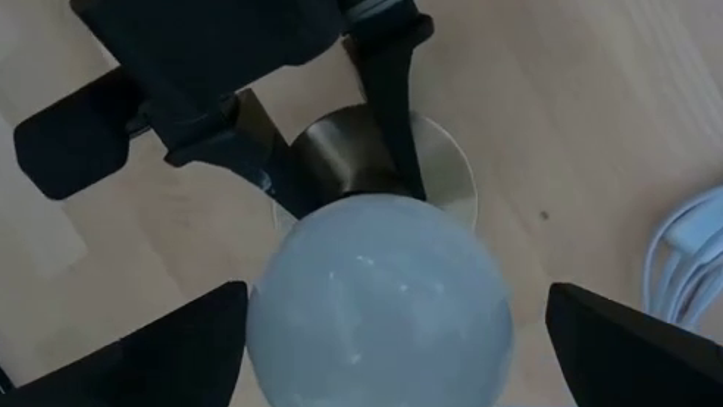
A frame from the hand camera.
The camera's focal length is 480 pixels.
- Please compute the straight-line distance between the surface at (354, 251) and the bulb at (379, 326). (in m) Answer in JSON.
- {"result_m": 0.017}
- Tell me the distance between the camera and the bulb at (379, 326). (in m) Answer in JSON.
- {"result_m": 0.099}
- Depth of the surface at (91, 147) from the viewer? (in m) Answer in JSON.
- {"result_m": 0.157}
- Am I right that the surface at (421, 93) is closer to the camera than the surface at (316, 250), or not? Answer in JSON.
- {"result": false}
- Depth reading at the surface at (567, 343)? (in m) Answer in JSON.
- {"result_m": 0.098}
